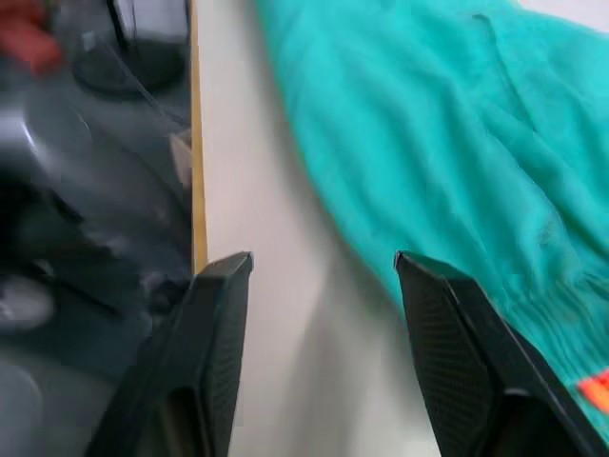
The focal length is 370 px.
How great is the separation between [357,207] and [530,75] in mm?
138

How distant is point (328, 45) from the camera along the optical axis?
20.9 centimetres

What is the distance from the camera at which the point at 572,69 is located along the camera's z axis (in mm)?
199

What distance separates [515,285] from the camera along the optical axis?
12.4 centimetres

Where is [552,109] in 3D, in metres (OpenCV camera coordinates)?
(0.125, -0.058, 0.185)

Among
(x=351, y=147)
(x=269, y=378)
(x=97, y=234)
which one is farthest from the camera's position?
(x=97, y=234)

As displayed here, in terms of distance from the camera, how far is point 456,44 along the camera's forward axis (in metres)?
0.22

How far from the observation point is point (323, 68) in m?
0.20

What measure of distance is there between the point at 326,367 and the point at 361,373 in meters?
0.01

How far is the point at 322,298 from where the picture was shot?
140 mm

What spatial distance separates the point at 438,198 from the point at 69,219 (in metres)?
0.41

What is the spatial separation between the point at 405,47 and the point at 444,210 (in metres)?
0.12

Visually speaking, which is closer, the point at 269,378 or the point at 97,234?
the point at 269,378

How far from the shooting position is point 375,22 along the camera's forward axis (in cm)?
22.1

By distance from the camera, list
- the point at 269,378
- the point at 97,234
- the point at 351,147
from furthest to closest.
1. the point at 97,234
2. the point at 351,147
3. the point at 269,378

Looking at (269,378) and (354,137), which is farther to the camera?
(354,137)

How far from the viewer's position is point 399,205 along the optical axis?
0.15 metres

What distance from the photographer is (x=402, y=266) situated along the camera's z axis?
0.411 ft

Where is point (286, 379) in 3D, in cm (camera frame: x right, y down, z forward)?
(-0.6, 5.1, 12.2)

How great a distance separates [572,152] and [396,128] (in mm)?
80

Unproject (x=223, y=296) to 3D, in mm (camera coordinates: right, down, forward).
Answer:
(-16, 14, 71)

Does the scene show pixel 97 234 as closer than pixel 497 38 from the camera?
No

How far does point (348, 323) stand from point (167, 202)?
1.248 ft
